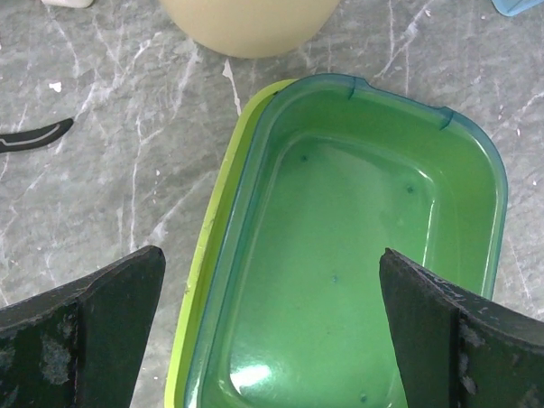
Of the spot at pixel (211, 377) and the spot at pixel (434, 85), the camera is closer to the spot at pixel (211, 377).
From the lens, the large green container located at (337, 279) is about seventeen inches away.
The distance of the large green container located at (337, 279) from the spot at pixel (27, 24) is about seventeen inches.
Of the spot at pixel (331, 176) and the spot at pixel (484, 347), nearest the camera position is the spot at pixel (484, 347).
